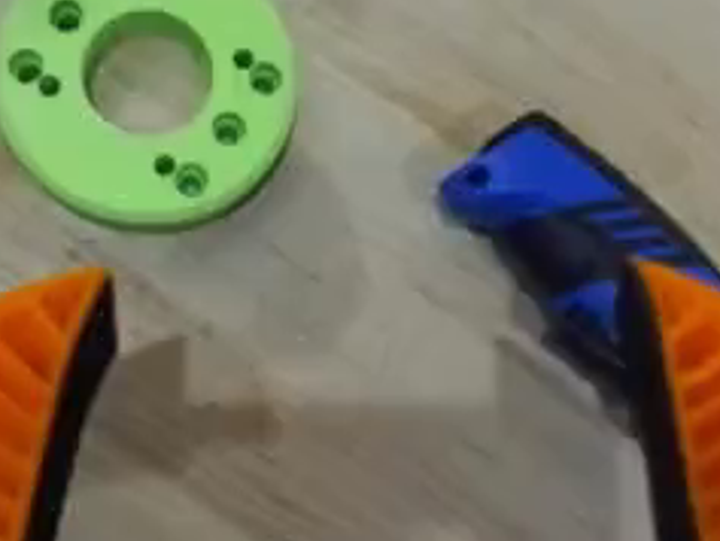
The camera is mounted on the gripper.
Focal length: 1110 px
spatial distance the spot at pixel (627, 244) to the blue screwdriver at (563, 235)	2 cm
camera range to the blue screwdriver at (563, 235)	32 cm
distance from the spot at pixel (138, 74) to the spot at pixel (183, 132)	3 cm
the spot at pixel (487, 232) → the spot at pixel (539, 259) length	2 cm
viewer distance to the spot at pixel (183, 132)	32 cm
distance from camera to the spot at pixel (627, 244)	32 cm
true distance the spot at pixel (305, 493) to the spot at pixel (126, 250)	9 cm
